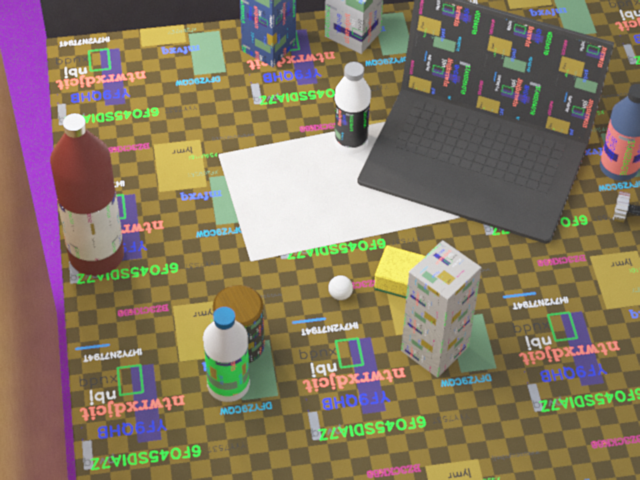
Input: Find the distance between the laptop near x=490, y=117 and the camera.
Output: I'd say 2.64 m.
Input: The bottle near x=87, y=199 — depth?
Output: 2.30 m.
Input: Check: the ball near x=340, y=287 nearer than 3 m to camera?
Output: yes
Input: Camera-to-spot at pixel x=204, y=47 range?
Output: Roughly 2.75 m from the viewpoint.
